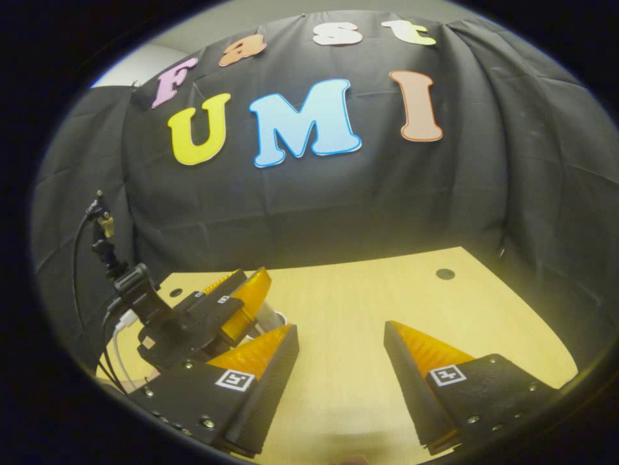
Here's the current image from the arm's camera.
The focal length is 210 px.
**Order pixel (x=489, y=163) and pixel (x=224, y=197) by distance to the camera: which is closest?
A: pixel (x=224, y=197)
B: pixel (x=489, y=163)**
B

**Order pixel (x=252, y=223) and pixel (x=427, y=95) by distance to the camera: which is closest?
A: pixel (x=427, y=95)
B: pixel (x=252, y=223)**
A

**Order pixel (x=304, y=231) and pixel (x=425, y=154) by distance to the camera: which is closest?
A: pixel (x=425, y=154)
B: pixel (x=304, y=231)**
A

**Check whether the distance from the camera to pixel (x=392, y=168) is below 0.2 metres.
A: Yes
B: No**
B

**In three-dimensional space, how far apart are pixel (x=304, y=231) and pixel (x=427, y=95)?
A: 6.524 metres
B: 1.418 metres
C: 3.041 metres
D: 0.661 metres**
D

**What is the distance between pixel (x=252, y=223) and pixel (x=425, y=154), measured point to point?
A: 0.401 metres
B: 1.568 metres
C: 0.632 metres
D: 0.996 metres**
C

